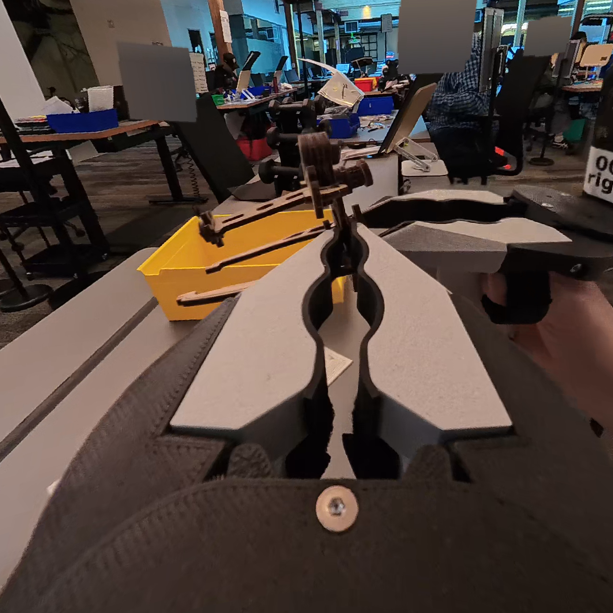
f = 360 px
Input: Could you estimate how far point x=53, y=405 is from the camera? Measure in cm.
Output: 49.8 cm.
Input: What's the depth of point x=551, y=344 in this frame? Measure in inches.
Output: 8.3 in.
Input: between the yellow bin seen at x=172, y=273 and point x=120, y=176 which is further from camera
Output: Point x=120, y=176.
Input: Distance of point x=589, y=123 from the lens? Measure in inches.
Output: 122.4 in.
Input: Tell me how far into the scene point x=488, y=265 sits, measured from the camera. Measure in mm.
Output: 154 mm.
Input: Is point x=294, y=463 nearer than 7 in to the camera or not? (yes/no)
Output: No.
